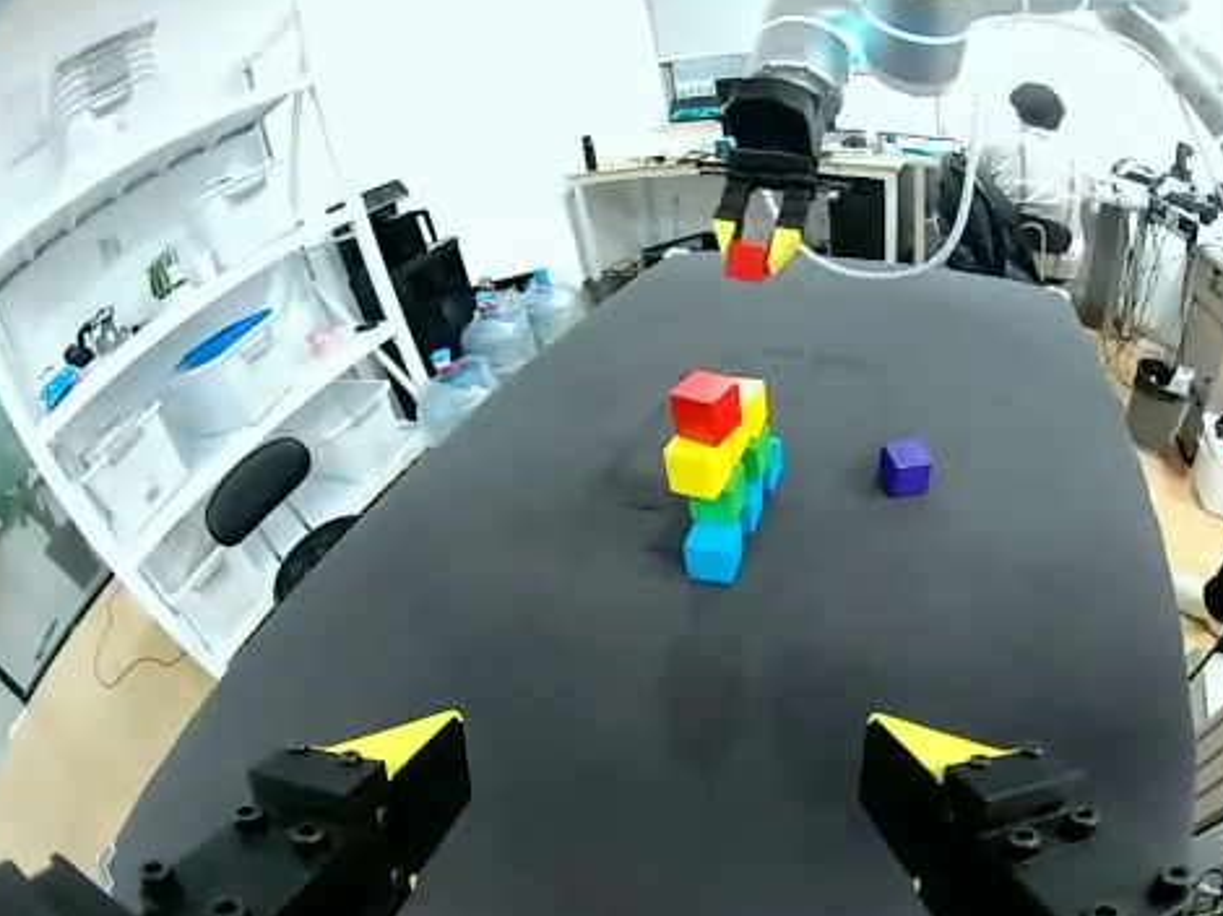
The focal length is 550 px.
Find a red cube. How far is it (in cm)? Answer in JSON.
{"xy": [703, 399], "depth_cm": 30.2}
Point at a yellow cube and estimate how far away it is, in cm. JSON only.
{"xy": [698, 469], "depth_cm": 31.5}
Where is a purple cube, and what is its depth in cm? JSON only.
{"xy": [906, 459], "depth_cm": 37.2}
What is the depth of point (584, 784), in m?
0.268
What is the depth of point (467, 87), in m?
1.867
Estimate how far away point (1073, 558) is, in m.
0.313
